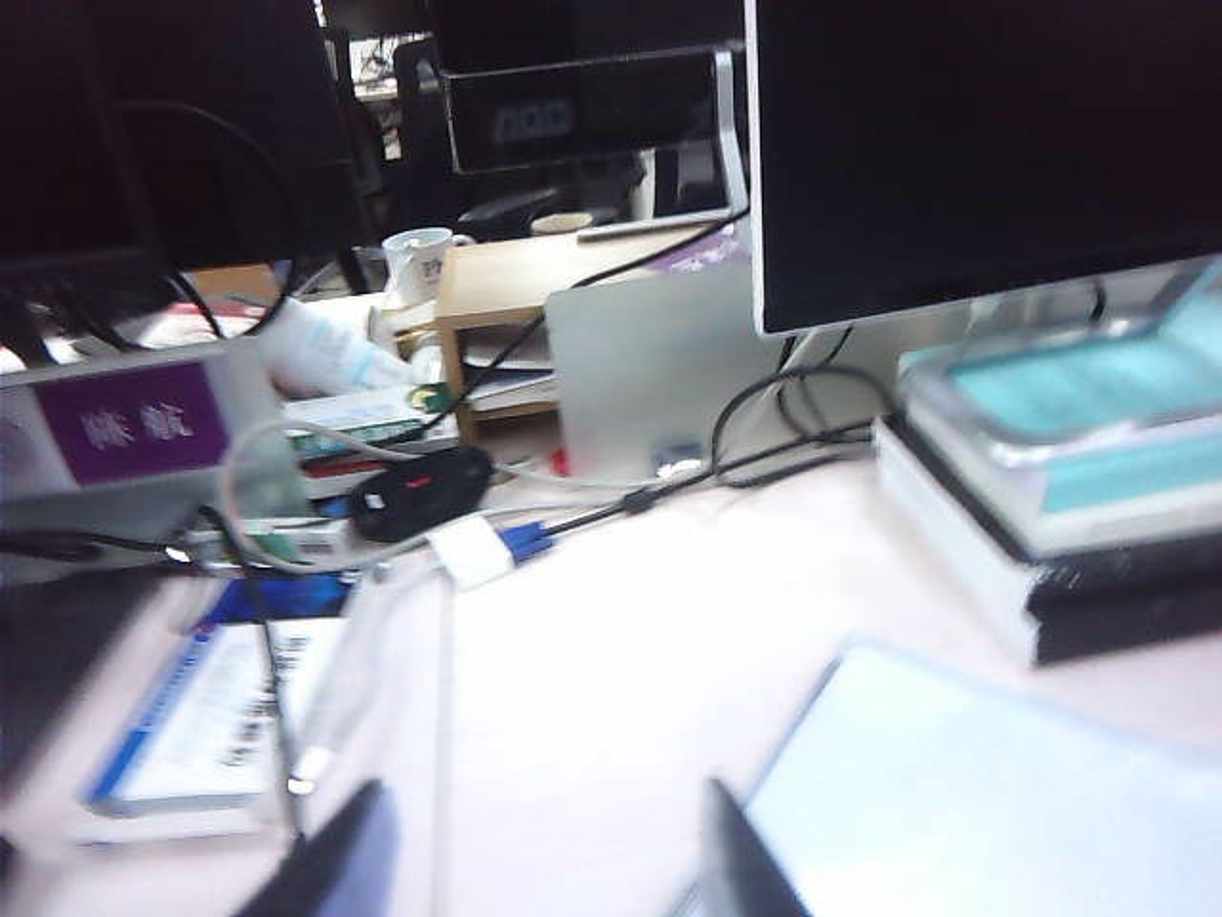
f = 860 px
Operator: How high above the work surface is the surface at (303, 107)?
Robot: Its height is 26.9 cm.
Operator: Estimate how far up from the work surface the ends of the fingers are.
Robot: I'd estimate 27.5 cm.
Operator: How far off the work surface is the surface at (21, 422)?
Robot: Its height is 11.8 cm.
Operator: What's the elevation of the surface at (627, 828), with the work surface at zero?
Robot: It's 0.0 cm up.
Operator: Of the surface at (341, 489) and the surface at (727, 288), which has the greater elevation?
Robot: The surface at (727, 288) is higher.
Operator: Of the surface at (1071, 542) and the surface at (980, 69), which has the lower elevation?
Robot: It's the surface at (1071, 542).
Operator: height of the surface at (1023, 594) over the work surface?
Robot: It's 3.7 cm up.
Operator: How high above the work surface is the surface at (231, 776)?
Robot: Its height is 2.1 cm.
